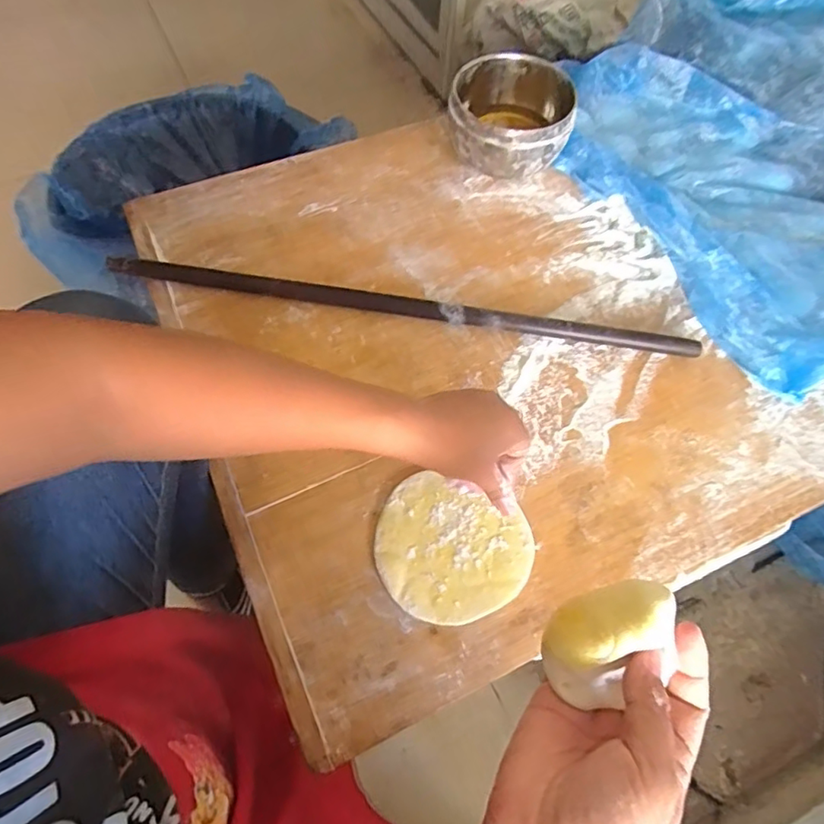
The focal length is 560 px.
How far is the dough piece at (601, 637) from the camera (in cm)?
30.2
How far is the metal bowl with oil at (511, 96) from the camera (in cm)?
73.5
